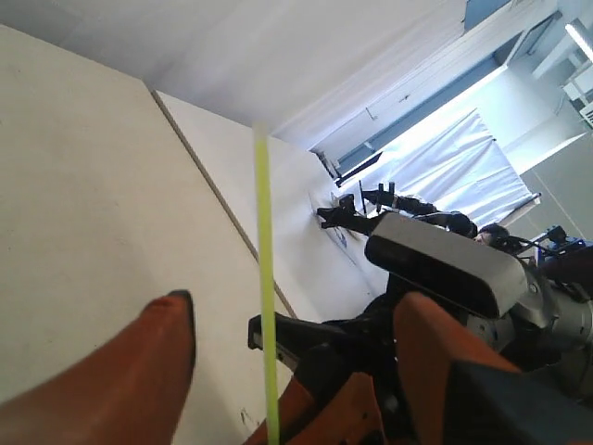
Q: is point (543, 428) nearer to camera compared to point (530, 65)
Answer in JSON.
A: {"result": true}
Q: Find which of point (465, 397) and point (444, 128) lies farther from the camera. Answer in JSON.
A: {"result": "point (444, 128)"}
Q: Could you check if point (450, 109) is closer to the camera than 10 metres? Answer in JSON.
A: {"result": true}
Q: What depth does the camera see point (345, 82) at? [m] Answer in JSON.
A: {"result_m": 1.96}
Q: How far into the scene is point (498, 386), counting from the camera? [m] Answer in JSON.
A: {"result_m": 0.08}
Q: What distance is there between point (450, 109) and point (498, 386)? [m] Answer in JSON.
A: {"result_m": 5.91}
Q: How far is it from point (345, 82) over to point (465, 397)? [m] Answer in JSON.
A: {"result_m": 1.97}
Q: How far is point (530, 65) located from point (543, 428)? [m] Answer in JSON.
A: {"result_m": 6.43}
